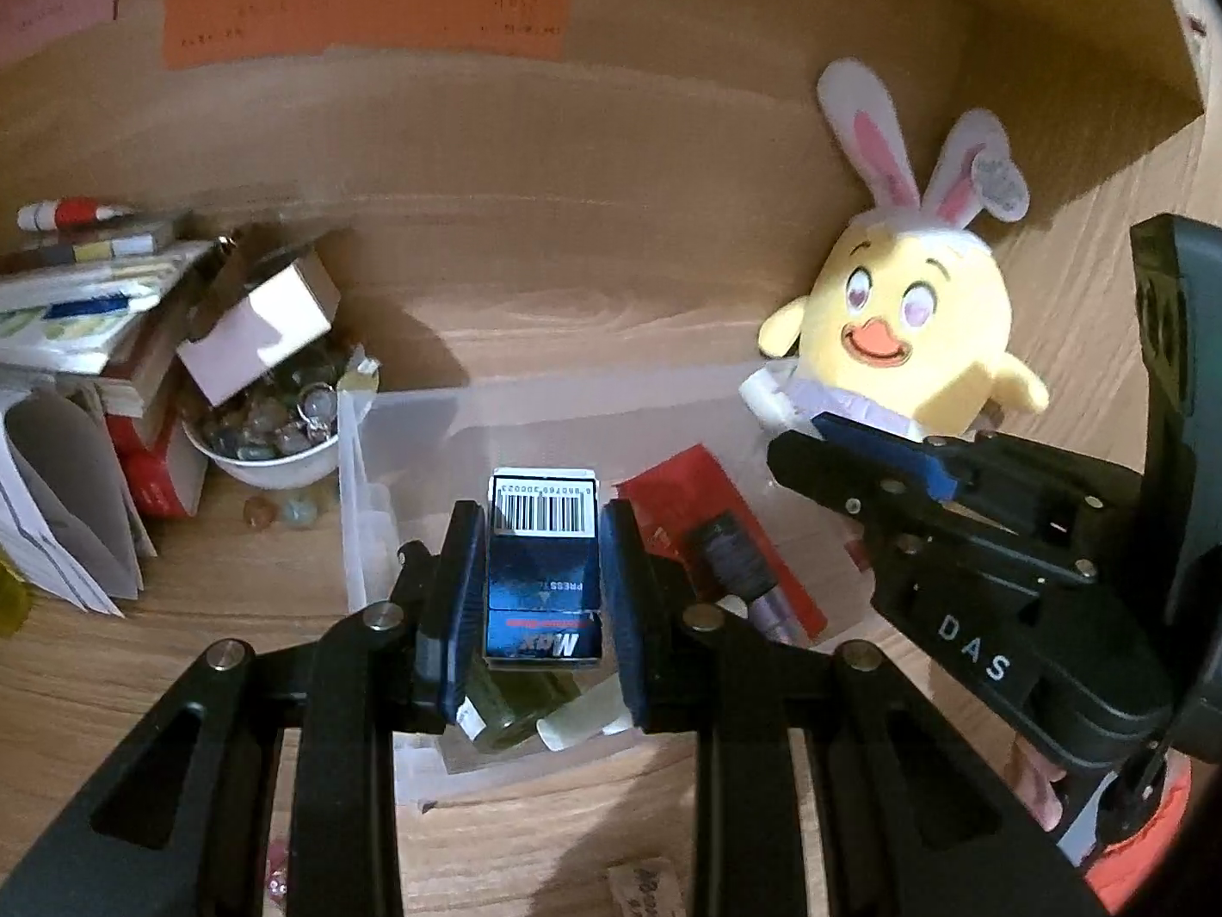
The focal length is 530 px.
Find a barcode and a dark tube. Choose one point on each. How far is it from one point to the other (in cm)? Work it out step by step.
Barcode: at (543, 507), depth ≈ 12.5 cm
Dark tube: at (731, 560), depth ≈ 22.1 cm
Gap across the image ≈ 9.9 cm
Depth gap = 22.1 - 12.5 = 9.6 cm
Total distance = sqrt(gap across the image^2 + depth gap^2) = sqrt(9.9^2 + 9.6^2) = 13.8 cm
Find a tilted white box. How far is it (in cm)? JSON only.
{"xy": [262, 327], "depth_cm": 20.8}
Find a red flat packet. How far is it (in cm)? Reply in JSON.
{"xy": [684, 482], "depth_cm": 26.5}
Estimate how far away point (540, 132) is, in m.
0.259
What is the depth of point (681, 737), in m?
0.185
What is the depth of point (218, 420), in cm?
21.7
